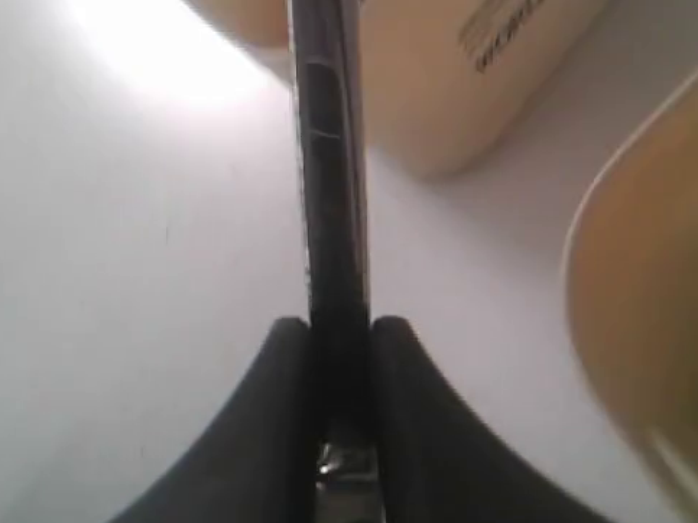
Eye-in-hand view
* **the knife at x=324, y=120 depth estimate:** 11.4 cm.
* **point x=586, y=324 depth estimate:** 22.2 cm.
* **point x=603, y=109 depth estimate:** 38.9 cm.
* **point x=286, y=122 depth estimate:** 52.7 cm.
* **point x=205, y=486 depth estimate:** 7.9 cm.
